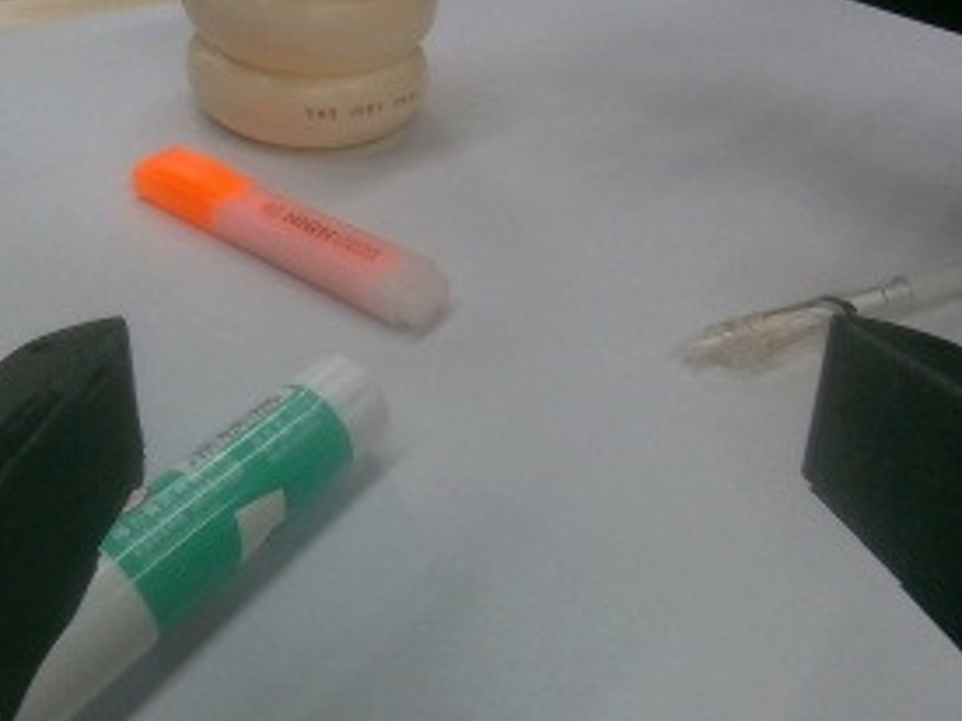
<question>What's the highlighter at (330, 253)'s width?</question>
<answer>0.021 m.</answer>
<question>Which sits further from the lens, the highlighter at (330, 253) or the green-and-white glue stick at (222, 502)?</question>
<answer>The highlighter.</answer>
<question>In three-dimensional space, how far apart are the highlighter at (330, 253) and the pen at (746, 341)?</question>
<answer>0.133 m.</answer>
